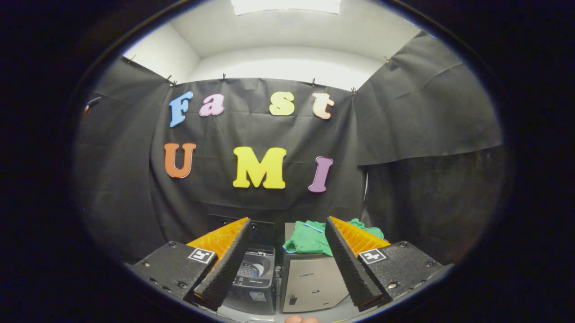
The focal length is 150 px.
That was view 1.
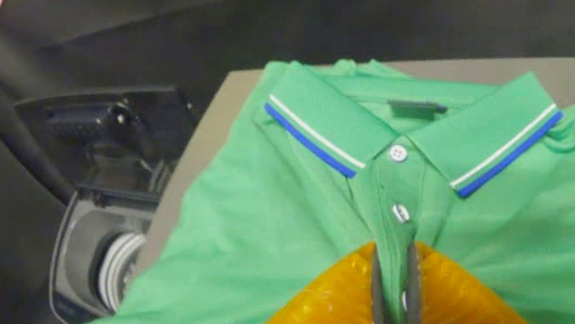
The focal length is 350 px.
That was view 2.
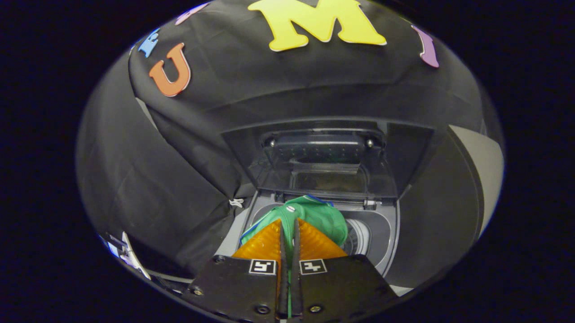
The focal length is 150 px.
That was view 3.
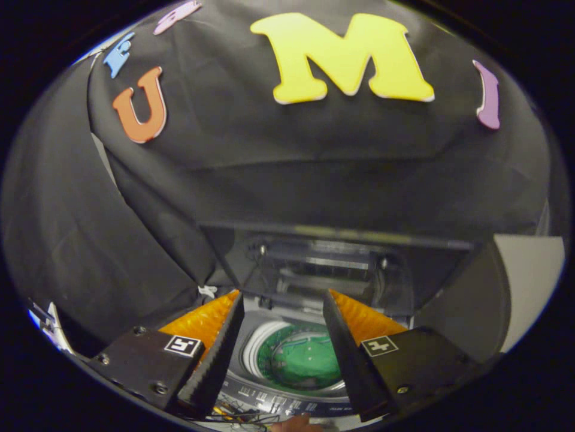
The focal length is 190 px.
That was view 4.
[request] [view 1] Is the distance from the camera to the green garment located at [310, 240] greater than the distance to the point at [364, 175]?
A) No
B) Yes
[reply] A
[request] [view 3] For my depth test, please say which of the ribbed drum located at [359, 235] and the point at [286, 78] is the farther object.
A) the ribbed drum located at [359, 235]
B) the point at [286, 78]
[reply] B
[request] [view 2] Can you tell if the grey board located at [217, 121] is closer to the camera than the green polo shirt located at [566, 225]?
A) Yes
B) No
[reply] B
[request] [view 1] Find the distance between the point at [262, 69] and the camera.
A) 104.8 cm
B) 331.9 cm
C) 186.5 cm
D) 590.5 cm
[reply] A
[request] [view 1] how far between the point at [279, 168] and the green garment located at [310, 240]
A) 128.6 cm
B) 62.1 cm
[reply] B
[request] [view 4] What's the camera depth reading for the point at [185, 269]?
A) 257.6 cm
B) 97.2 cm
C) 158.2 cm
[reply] B
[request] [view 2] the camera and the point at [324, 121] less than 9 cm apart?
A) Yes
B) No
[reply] B
